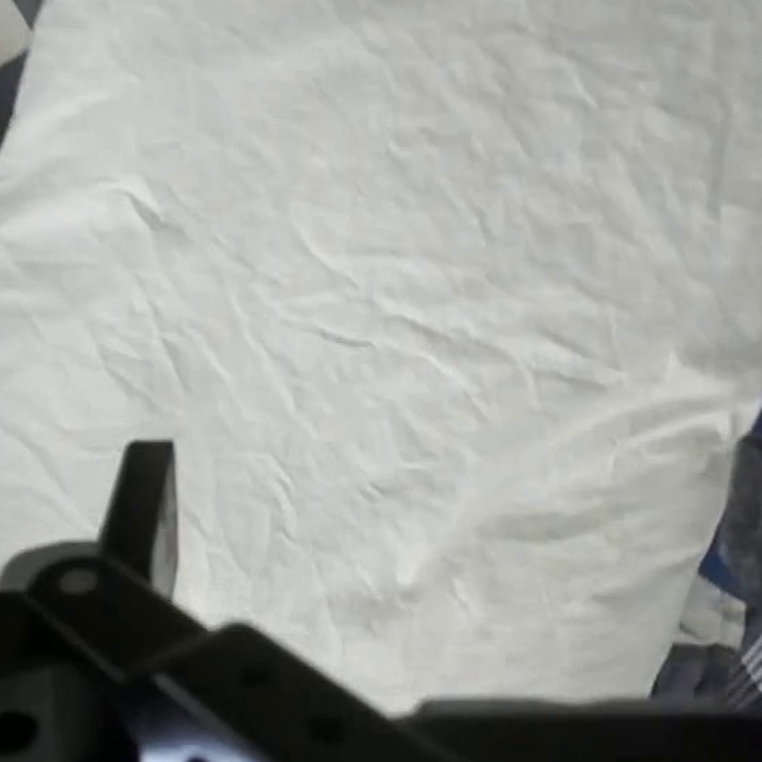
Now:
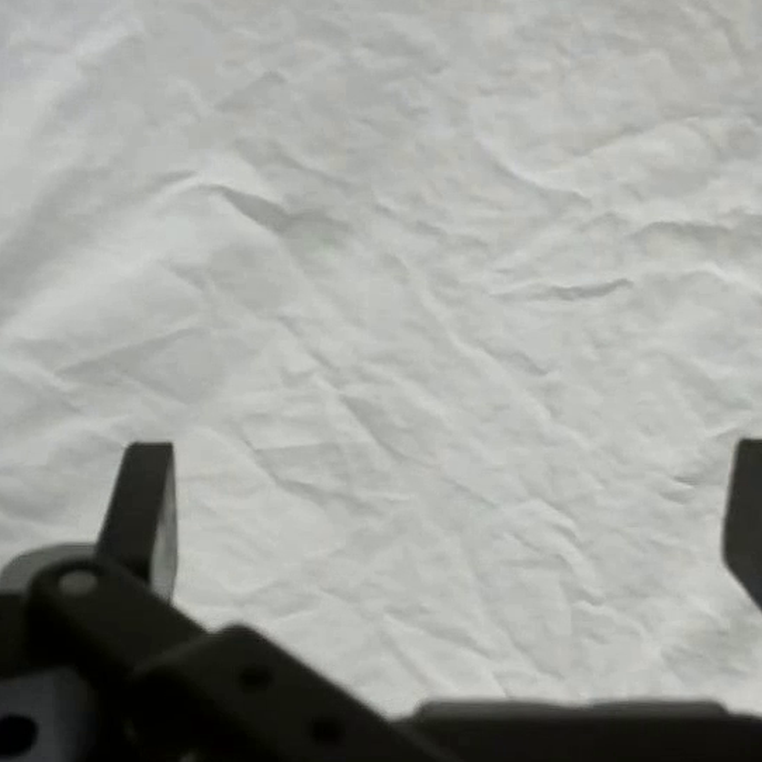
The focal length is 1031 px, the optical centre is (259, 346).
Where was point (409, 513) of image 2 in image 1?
[183, 426]
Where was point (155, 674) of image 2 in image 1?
on the gripper
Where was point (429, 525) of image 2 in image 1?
[193, 439]
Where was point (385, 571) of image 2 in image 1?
hidden
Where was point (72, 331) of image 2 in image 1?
[31, 244]
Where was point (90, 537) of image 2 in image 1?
out of view
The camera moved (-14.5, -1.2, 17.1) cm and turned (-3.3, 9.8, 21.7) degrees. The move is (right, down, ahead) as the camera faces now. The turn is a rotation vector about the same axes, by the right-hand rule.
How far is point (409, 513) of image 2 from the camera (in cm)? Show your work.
Same point in image 1: (183, 426)
Lens distortion: small
Corrected for the turn = (183, 426) rotated by (3.3, -9.8, -21.7) degrees = (31, 425)
Parallax in x = 31 - 409 = -378 px
Pixels from centre = 31 - 259 = -228 px
Depth = (focal length * move right - pixels from centre * move ahead) / parallax = (1031 * (-14.5) - (-228) * 17.1) / (-378) = (-14949.5 - (-3898.8)) / (-378) = -11050.7 / (-378) = 29.2 cm
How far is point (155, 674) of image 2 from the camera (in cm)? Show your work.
Same point in image 1: it moves with the camera, so can't triangulate
Depth ≈ 9.2 cm
